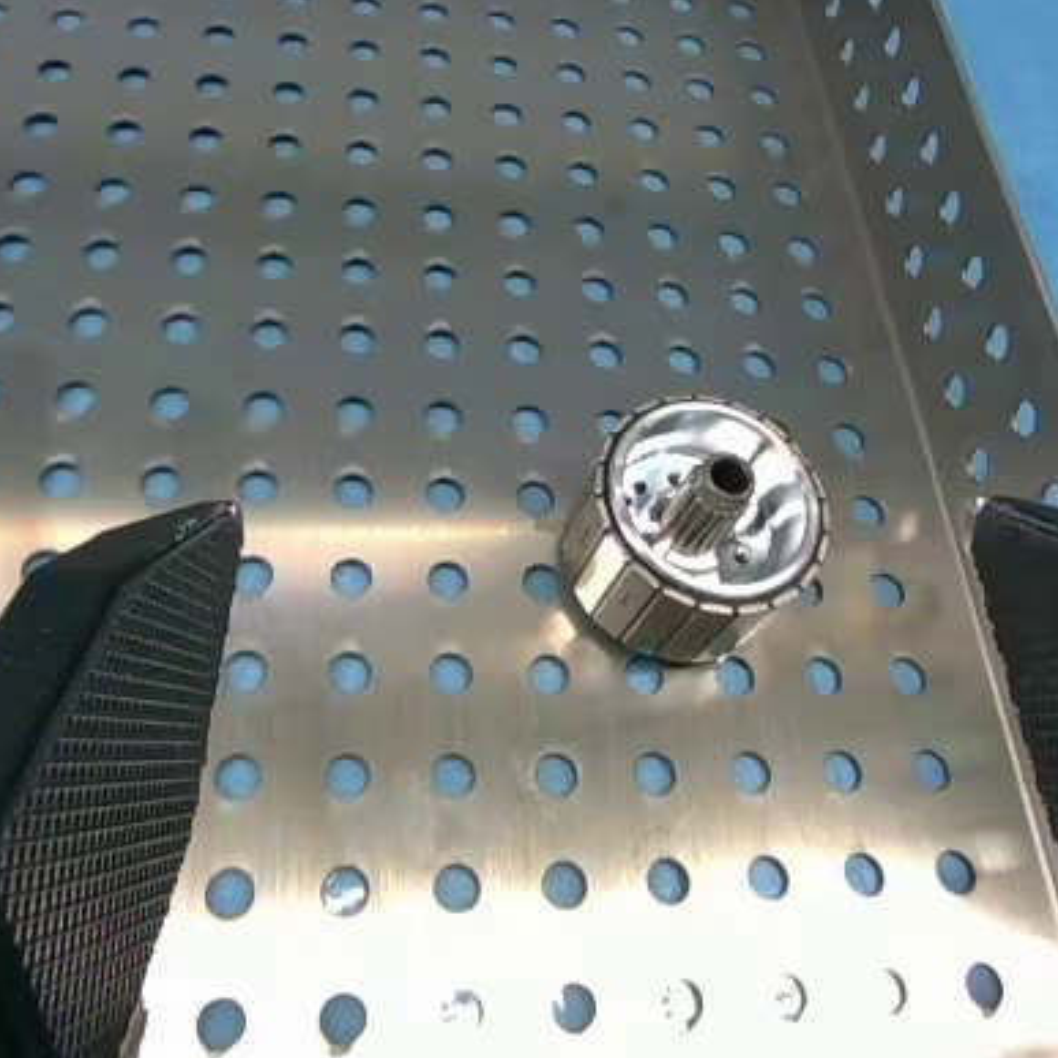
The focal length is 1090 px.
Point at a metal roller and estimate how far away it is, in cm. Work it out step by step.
Location: (693, 529)
Edges: (589, 628), (784, 433)
Apparent size = sqrt((784 - 589)^2 + (628 - 433)^2) = 276 px
Physical size: about 5.0 cm
Distance = focal length * physical size / apparent size = 1090 * 5.0 / 276 = 19.7 cm
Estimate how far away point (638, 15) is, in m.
0.300
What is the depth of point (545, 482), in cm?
21.4
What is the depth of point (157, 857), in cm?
7.8
